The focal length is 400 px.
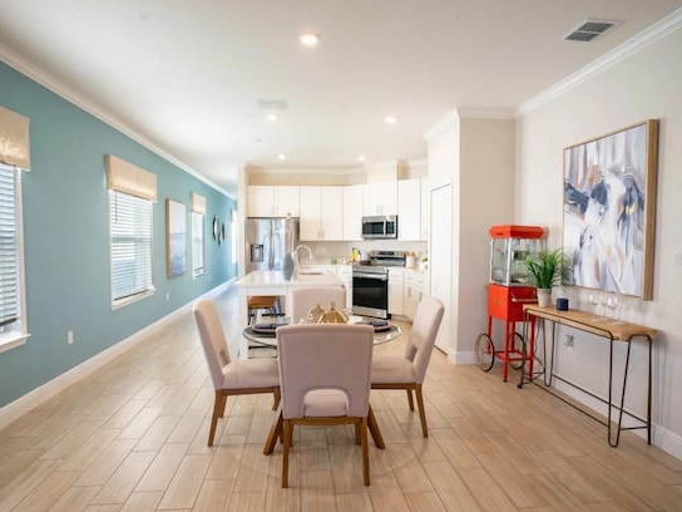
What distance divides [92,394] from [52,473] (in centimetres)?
126

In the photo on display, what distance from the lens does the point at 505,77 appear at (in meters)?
3.38

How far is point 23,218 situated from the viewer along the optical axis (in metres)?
3.08

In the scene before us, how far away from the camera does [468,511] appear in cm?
198

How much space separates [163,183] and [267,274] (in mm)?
2424

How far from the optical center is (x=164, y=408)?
3.19m

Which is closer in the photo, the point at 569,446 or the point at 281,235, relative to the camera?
the point at 569,446

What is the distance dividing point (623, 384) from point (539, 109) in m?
2.55

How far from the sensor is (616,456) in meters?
2.49

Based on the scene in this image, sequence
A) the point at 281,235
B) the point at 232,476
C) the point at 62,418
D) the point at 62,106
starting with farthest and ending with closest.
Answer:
the point at 281,235 → the point at 62,106 → the point at 62,418 → the point at 232,476

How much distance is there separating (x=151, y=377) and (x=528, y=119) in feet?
14.8

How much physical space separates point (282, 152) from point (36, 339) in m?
4.06

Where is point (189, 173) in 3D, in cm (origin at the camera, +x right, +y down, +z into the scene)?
(-288, -156, 773)

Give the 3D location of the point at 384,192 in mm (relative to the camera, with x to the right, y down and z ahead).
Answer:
(720, -1055, 6752)

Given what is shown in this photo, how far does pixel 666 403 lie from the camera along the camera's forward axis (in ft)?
8.38

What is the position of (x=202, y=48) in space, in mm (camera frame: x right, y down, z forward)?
(-975, -1459, 2865)

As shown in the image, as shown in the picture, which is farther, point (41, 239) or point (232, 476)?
point (41, 239)

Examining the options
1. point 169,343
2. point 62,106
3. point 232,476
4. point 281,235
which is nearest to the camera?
point 232,476

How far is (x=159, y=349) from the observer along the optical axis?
16.1 feet

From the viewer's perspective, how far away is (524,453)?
8.26ft

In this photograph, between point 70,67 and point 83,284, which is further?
point 83,284

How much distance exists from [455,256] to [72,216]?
3773 mm

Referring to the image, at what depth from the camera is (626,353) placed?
286 cm
